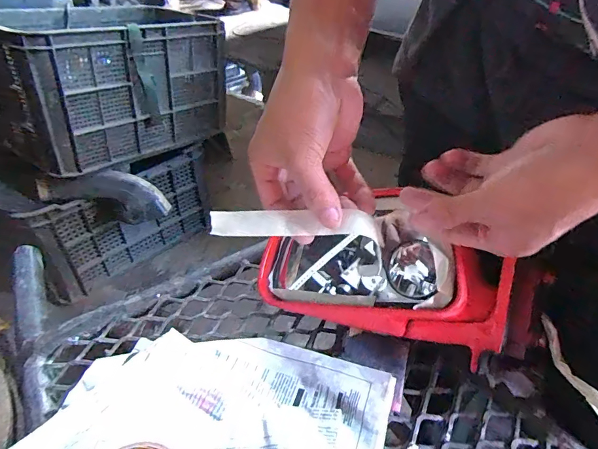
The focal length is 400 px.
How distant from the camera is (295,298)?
41.2 cm

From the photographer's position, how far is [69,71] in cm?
84.3

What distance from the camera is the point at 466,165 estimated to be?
28.0cm

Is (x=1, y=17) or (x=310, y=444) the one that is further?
(x=1, y=17)

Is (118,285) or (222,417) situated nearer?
(222,417)

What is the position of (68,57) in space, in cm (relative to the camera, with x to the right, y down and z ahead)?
(-47.9, -34.6, 83.3)

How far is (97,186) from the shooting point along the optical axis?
1.008 metres

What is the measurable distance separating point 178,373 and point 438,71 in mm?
359

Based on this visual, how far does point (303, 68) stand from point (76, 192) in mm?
913

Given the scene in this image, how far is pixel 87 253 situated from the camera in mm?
1089

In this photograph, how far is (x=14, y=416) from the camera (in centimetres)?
36.3

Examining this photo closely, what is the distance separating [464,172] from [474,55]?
108 mm

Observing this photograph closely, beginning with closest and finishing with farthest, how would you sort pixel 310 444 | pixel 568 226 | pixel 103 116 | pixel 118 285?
pixel 568 226, pixel 310 444, pixel 103 116, pixel 118 285

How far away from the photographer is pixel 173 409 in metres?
0.345

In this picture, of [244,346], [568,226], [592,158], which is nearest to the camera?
[592,158]

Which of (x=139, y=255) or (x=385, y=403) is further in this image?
(x=139, y=255)

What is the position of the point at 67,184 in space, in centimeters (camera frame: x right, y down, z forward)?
(-55.8, -9.7, 96.3)

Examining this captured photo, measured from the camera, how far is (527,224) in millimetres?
224

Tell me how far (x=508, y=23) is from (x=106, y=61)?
0.874 metres

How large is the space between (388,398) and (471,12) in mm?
318

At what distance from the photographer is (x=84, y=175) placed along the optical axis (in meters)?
0.963

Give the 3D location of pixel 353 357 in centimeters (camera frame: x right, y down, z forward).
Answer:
(5.1, 12.5, 37.5)

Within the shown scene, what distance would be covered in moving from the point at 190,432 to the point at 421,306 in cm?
22.0
